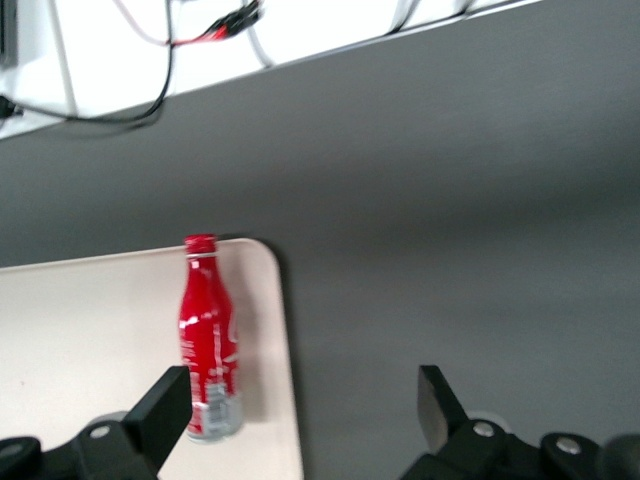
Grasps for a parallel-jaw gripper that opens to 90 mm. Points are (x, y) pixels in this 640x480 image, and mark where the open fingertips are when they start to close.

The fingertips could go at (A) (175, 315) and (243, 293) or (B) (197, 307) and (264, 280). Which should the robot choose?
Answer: A

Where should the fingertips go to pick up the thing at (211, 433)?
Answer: [[176, 324], [253, 355]]

